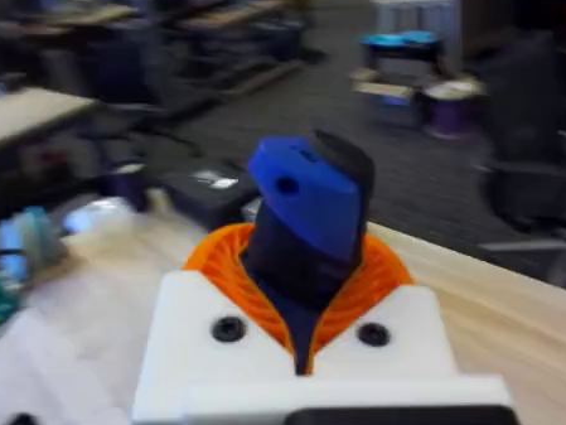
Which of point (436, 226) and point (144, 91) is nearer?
point (436, 226)

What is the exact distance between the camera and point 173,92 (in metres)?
4.631

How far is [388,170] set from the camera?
282.5 centimetres

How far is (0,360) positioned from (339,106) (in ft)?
11.313

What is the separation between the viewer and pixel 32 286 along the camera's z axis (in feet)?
2.772

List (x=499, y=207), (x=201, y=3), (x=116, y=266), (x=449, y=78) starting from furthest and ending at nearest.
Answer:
(x=201, y=3) → (x=449, y=78) → (x=499, y=207) → (x=116, y=266)

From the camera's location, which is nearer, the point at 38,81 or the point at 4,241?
the point at 4,241

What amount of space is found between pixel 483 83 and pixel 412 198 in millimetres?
1187

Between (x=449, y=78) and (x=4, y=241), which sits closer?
(x=4, y=241)

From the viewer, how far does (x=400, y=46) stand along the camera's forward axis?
3.275m

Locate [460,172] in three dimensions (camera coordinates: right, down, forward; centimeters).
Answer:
(104.4, -23.7, 267.7)

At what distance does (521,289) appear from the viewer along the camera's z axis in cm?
63.9

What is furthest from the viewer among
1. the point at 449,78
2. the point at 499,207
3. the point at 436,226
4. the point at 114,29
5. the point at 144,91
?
the point at 114,29

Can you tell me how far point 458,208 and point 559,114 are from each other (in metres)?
0.863

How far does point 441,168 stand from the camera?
275.4 centimetres

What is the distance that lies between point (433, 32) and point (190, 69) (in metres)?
2.657

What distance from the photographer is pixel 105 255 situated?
0.892 meters

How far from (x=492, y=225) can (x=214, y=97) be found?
3048 mm

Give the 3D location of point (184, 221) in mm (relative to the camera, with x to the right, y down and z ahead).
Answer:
(-201, 18, 950)

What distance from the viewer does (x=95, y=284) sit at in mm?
819

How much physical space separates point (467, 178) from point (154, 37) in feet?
10.850

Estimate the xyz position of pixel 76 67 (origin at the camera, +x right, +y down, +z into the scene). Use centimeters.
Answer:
(-206.2, -145.0, 461.9)

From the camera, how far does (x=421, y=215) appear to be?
7.848ft
